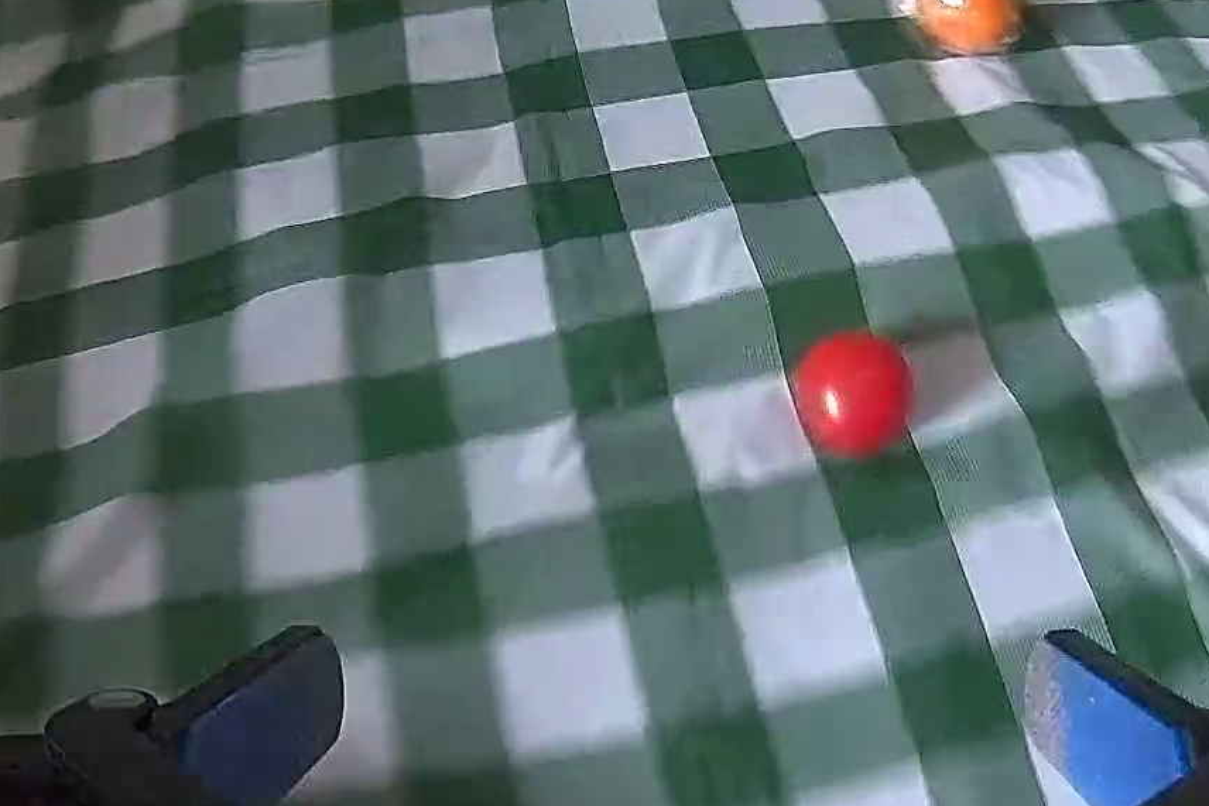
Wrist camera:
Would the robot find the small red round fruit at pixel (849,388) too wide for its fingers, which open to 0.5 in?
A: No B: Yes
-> B
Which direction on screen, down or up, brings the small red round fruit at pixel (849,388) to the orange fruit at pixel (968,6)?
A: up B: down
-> A
